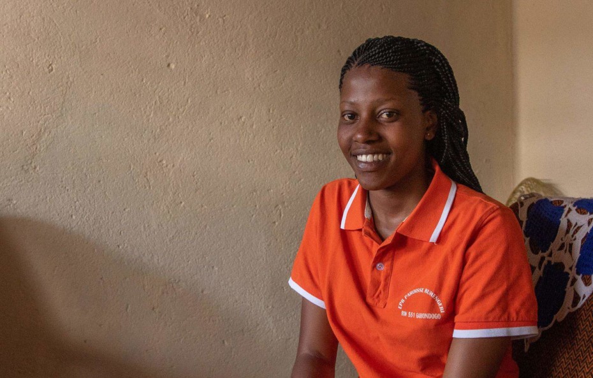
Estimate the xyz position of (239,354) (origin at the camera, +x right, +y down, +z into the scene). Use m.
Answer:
(-0.18, 0.52, 1.79)

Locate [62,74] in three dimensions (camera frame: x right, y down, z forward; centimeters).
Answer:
(-64, -31, 153)

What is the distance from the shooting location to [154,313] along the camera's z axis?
169cm

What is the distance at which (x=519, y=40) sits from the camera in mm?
2049

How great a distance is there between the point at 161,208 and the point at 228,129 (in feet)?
1.01

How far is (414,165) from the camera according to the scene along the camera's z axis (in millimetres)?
1282

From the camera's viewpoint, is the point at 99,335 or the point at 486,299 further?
the point at 99,335

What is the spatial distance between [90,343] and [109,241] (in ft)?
1.00

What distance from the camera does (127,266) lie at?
165cm

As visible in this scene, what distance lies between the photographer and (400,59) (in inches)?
49.0

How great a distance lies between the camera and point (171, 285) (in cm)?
169

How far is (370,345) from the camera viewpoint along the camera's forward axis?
51.3 inches

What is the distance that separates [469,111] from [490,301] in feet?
3.45

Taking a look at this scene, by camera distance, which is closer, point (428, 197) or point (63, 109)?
point (428, 197)

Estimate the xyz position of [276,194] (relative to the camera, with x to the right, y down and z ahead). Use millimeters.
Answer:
(-63, 18, 1771)

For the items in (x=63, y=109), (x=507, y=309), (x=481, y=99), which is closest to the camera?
(x=507, y=309)

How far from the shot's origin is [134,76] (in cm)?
159

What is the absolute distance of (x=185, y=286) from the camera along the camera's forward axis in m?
1.71

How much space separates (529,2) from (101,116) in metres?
1.51

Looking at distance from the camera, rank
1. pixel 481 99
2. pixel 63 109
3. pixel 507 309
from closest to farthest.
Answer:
pixel 507 309, pixel 63 109, pixel 481 99

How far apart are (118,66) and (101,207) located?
1.32 feet

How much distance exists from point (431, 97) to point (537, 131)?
950 millimetres
